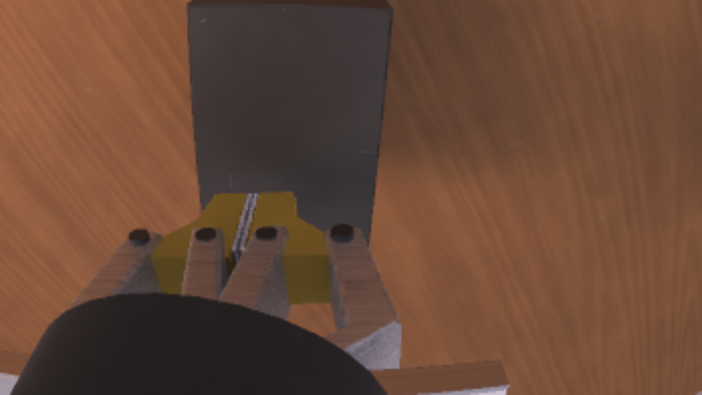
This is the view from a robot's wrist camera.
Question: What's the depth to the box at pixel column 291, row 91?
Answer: ~4.7 inches

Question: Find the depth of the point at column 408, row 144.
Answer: ~8.4 inches

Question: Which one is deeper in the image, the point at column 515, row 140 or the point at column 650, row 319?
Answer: the point at column 650, row 319

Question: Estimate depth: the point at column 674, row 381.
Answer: ~13.5 inches

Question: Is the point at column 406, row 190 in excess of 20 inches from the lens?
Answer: no

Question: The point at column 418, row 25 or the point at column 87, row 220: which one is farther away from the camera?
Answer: the point at column 87, row 220

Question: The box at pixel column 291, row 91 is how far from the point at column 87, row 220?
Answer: ~6.5 inches

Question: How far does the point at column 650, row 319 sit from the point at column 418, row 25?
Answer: ~10.3 inches

